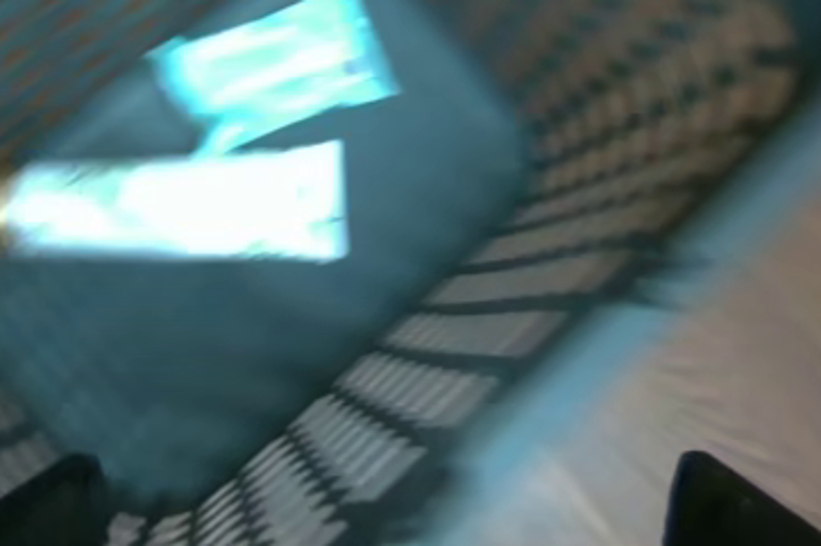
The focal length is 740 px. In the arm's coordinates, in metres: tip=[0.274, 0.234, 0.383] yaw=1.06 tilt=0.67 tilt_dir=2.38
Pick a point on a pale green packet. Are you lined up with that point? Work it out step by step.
Pale green packet: pixel (295, 64)
Where the gripper would land, going straight down: (256, 397)
Offset right in the image ≈ 0.017 m
Offset up in the image ≈ 0.209 m
Image right, in the arm's axes = (cos(yaw), sin(yaw)) = (cos(1.06), sin(1.06)) = (0.489, 0.872)
Image up, in the arm's axes = (-sin(yaw), cos(yaw)) = (-0.872, 0.489)
Move = offset right × image right + offset up × image up = 0.017 × (0.489, 0.872) + 0.209 × (-0.872, 0.489) = (-0.174, 0.117) m
New position = tip + move = (0.274, 0.234) + (-0.174, 0.117) = (0.100, 0.351) m
Length of the move = √((-0.174)² + 0.117²) = 0.210 m
Lined up (within 0.02 m)? 0.210 ≥ 0.02, so no
